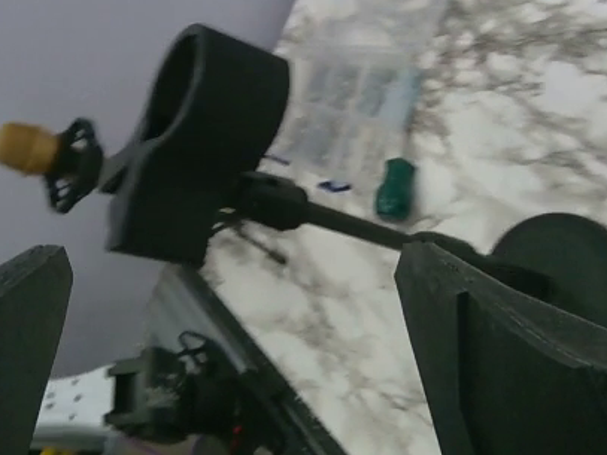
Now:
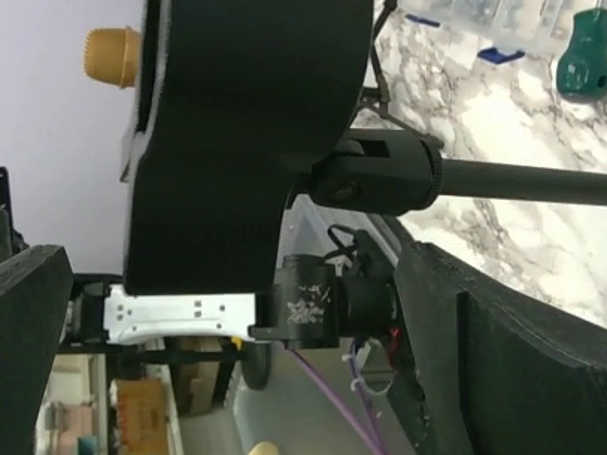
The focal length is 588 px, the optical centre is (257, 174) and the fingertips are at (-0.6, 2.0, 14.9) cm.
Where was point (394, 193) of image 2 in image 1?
[279, 211]
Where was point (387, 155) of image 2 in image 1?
[278, 186]
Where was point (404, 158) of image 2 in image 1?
[288, 190]
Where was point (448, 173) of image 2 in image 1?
[314, 207]
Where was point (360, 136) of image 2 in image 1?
[260, 176]
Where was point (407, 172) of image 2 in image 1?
[290, 197]
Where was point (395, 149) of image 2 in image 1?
[283, 185]
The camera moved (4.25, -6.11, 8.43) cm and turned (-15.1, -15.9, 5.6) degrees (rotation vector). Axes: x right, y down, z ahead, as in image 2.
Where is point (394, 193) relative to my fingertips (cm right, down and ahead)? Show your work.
Match in image 1: (279, 211)
Lens distortion: small
Without the rotation = (279, 211) rotated by (15.1, 15.9, -5.6) degrees = (447, 40)
Disparity in y = 40 - 193 = -153 px
Pixels from centre = 40 - 174 = -134 px
Depth = (focal length * move down - pixels from centre * move ahead) / disparity = (588 * (-6.11) - (-134) * 8.43) / (-153) = (-3592.68 - (-1129.62)) / (-153) = -2463.06 / (-153) = 16.1 cm
Right of the camera = (x - centre x) * depth / focal length = (394 - 257) * 16.1 / 588 = 3.8 cm
Down from the camera = (y - centre y) * depth / focal length = (193 - 174) * 16.1 / 588 = 0.5 cm
Offset = (right, down, depth) - fingertips = (3.8, 0.5, 16.1) - (-0.6, 2.0, 14.9) = (4.4, -1.5, 1.2) cm
If I closed now, would that point be between the fingertips? no
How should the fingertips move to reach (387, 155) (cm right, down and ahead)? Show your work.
Match in image 1: (278, 186)
Lens distortion: small
Without the rotation = (278, 186) rotated by (15.1, 15.9, -5.6) degrees = (445, 13)
Disparity in y = 13 - 155 = -142 px
Pixels from centre = 13 - 174 = -161 px
Depth = (focal length * move down - pixels from centre * move ahead) / disparity = (588 * (-6.11) - (-161) * 8.43) / (-142) = (-3592.68 - (-1357.23)) / (-142) = -2235.45 / (-142) = 15.7 cm
Right of the camera = (x - centre x) * depth / focal length = (387 - 257) * 15.7 / 588 = 3.5 cm
Down from the camera = (y - centre y) * depth / focal length = (155 - 174) * 15.7 / 588 = -0.5 cm
Offset = (right, down, depth) - fingertips = (3.5, -0.5, 15.7) - (-0.6, 2.0, 14.9) = (4.1, -2.5, 0.8) cm
If I closed now, would that point be between the fingertips? no
